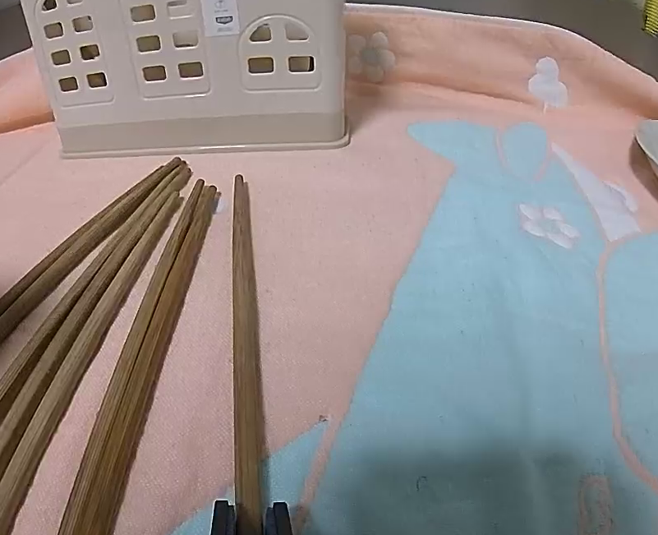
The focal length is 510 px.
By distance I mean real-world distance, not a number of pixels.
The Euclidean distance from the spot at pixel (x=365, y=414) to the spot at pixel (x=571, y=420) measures 0.069 m.
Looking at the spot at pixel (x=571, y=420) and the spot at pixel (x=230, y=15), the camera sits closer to the spot at pixel (x=571, y=420).
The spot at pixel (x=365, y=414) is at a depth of 0.147 m.
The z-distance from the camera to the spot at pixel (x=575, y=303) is 0.194 m.
